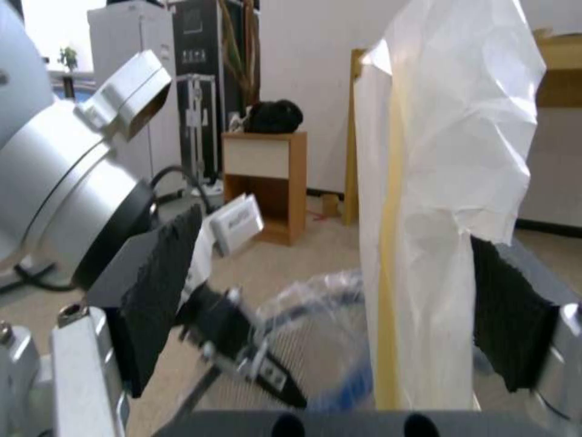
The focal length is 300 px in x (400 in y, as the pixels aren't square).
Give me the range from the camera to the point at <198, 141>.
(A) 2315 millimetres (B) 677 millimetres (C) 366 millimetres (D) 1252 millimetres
(A)
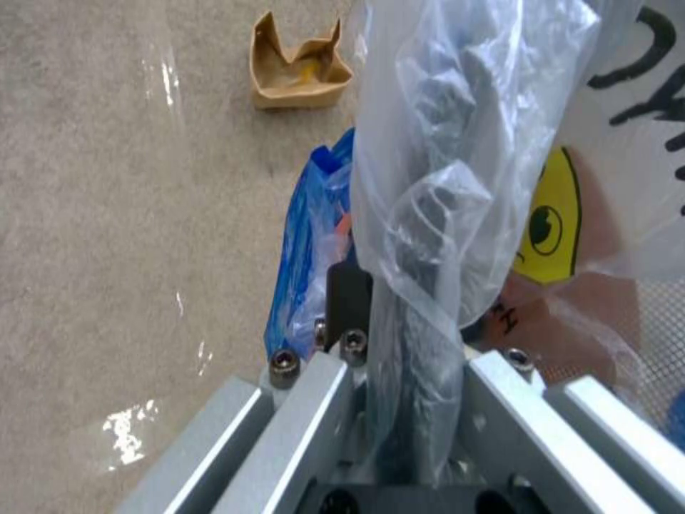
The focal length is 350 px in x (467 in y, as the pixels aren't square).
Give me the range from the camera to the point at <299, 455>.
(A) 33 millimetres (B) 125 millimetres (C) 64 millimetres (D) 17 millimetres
(C)
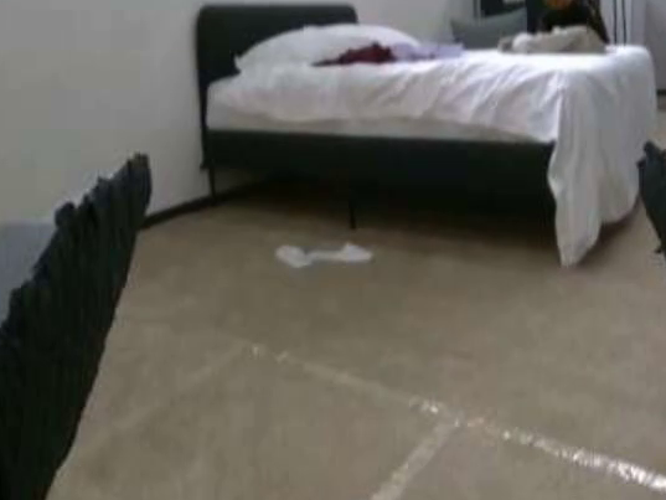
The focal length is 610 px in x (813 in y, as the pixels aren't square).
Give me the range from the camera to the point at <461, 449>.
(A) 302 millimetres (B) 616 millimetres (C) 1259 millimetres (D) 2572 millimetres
(C)
